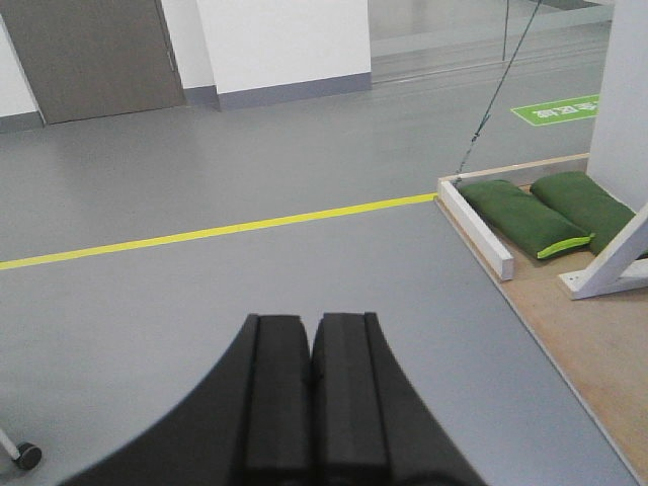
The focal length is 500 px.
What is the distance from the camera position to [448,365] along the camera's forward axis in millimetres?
1220

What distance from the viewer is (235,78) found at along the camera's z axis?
118.55 inches

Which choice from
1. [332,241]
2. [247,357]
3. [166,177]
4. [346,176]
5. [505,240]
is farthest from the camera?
[166,177]

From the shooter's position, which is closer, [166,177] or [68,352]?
[68,352]

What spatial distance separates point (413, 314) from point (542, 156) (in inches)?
44.30

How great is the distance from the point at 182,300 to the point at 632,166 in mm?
1464

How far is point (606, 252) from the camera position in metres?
1.29

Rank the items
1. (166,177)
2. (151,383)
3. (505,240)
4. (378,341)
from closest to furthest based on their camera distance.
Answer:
(378,341)
(151,383)
(505,240)
(166,177)

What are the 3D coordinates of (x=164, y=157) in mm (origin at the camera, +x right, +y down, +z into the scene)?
(-754, -327, 2590)

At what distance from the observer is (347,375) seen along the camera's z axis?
0.11 m

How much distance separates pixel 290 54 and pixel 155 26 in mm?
839

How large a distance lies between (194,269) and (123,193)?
0.79 metres

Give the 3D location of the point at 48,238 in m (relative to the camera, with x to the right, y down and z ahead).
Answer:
(-1.047, 0.070, 2.015)

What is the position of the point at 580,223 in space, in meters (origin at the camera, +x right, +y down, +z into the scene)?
(0.818, 0.007, 1.531)

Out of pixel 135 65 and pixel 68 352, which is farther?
pixel 135 65

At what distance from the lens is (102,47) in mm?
3077

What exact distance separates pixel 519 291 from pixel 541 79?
1950 mm

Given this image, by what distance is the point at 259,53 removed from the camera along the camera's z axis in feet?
9.68

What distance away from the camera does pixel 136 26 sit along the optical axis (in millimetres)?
3036

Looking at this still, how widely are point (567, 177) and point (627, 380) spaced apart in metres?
0.81

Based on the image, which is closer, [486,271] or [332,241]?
[486,271]

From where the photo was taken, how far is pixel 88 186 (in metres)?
2.39

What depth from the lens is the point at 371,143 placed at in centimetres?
242.1
